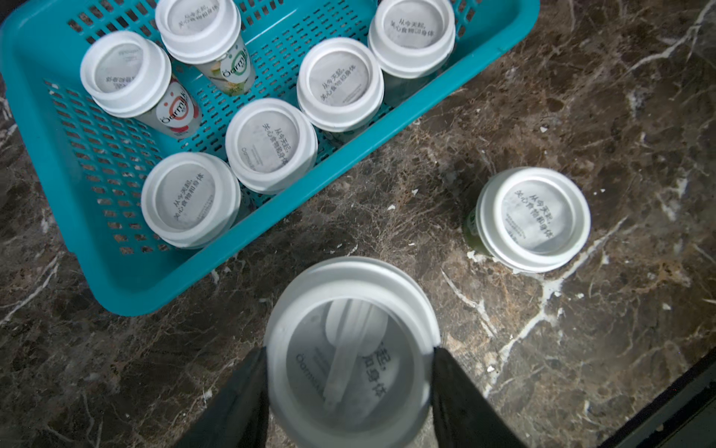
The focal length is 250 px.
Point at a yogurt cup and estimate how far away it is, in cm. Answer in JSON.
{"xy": [130, 83], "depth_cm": 21.5}
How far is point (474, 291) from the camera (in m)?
0.240
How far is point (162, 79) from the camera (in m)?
0.218
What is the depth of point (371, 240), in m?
0.255
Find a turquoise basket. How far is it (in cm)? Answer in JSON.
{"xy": [95, 154], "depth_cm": 20.3}
